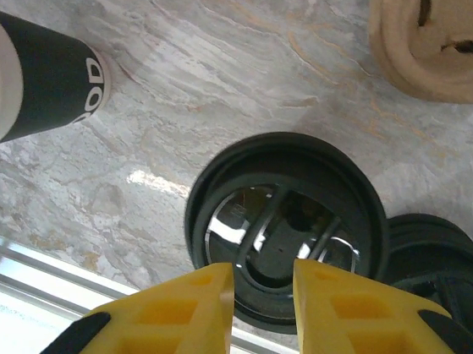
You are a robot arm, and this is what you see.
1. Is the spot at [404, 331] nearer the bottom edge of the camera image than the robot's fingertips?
yes
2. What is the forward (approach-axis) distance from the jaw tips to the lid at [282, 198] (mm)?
35
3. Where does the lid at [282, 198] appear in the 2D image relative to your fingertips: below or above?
above
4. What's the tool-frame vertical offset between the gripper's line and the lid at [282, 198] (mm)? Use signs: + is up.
+4
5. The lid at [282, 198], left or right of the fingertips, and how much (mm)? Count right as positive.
+7
